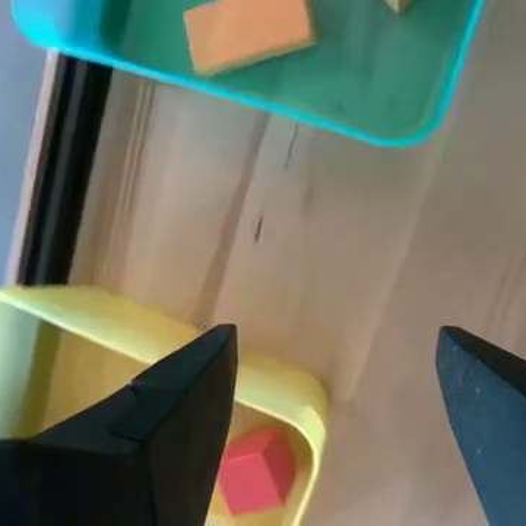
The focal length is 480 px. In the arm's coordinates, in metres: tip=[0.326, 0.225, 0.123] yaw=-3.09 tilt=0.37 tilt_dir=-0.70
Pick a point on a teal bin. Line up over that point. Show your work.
Teal bin: pixel (366, 86)
Going straight down, the gripper lands at: (398, 280)
Gap right in the image ≈ -0.016 m
Gap up in the image ≈ 0.094 m
Image right, in the arm's axes = (cos(yaw), sin(yaw)) = (cos(-3.09), sin(-3.09)) = (-0.999, -0.052)
Image up, in the arm's axes = (-sin(yaw), cos(yaw)) = (0.052, -0.999)
Move = gap right × image right + gap up × image up = -0.016 × (-0.999, -0.052) + 0.094 × (0.052, -0.999) = (0.021, -0.093) m
Target = tip + move = (0.326, 0.225) + (0.021, -0.093) = (0.347, 0.132) m
Distance to move = √(0.021² + (-0.093)²) = 0.095 m
Lined up before moving (within 0.02 m)? 0.095 ≥ 0.02, so no
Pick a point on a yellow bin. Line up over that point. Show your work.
Yellow bin: pixel (5, 344)
Going straight down, the gripper lands at: (398, 280)
Gap right in the image ≈ -0.210 m
Gap up in the image ≈ -0.037 m
Image right, in the arm's axes = (cos(yaw), sin(yaw)) = (cos(-3.09), sin(-3.09)) = (-0.999, -0.052)
Image up, in the arm's axes = (-sin(yaw), cos(yaw)) = (0.052, -0.999)
Move = gap right × image right + gap up × image up = -0.210 × (-0.999, -0.052) + (-0.037) × (0.052, -0.999) = (0.208, 0.048) m
Target = tip + move = (0.326, 0.225) + (0.208, 0.048) = (0.534, 0.273) m
Distance to move = √(0.208² + 0.048²) = 0.213 m
Lined up before moving (within 0.02 m)? 0.213 ≥ 0.02, so no
